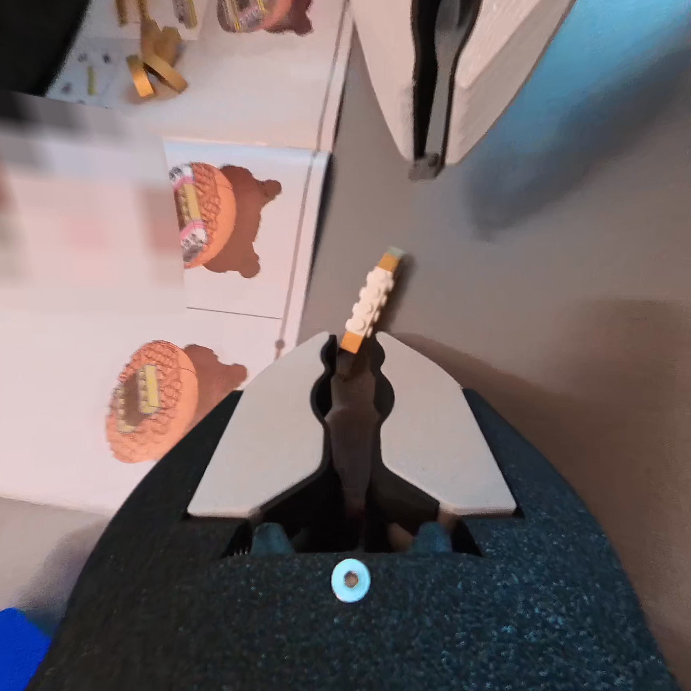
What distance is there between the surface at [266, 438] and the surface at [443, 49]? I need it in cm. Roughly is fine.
Estimated: 24 cm.
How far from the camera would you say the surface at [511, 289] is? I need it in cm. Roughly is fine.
About 15 cm.
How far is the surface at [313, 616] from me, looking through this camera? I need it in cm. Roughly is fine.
4 cm, roughly.
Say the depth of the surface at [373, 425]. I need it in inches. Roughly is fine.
Roughly 6 in.
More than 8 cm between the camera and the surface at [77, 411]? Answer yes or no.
yes
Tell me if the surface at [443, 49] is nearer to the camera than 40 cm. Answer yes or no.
yes
